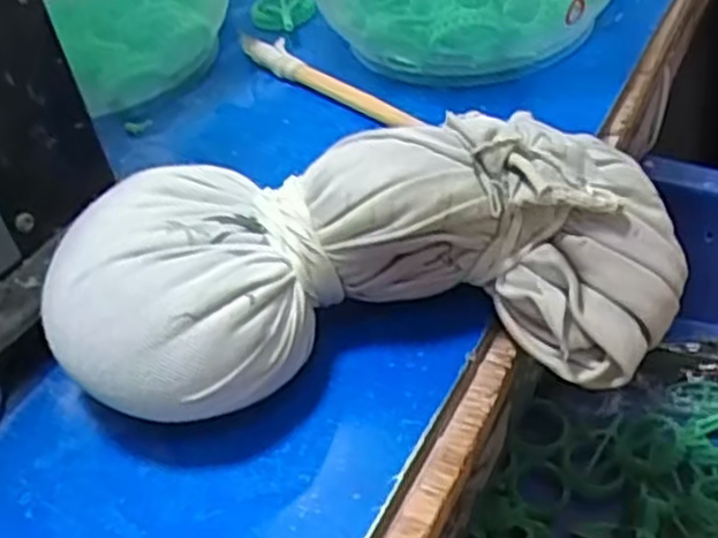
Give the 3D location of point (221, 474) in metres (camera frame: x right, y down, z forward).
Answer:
(-0.029, 0.043, 0.179)

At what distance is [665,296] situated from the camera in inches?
7.43

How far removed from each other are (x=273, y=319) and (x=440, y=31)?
126 millimetres

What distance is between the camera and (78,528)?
0.175m

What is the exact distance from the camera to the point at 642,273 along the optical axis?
187mm

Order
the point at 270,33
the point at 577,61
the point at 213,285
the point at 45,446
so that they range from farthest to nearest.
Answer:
the point at 270,33, the point at 577,61, the point at 45,446, the point at 213,285

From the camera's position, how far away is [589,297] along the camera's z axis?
18.7cm

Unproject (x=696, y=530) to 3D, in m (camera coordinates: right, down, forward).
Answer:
(0.118, 0.091, 0.295)

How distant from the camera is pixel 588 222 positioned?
0.186m

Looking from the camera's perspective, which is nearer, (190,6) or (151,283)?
(151,283)

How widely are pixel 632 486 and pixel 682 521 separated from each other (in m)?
0.021

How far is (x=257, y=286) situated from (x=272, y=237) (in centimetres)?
1.5

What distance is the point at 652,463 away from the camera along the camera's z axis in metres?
0.316

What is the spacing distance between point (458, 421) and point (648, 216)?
0.207ft

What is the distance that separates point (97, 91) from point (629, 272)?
186mm

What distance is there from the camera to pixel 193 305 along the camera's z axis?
0.547 feet

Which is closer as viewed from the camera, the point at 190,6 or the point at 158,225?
the point at 158,225

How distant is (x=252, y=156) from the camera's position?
0.265 meters

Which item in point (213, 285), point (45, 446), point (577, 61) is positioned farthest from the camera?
point (577, 61)

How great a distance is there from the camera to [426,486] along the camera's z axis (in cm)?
17.5

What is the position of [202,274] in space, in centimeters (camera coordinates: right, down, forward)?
(-3.2, 0.1, 17.2)

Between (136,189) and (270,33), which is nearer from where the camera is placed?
(136,189)

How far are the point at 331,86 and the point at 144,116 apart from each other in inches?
2.57
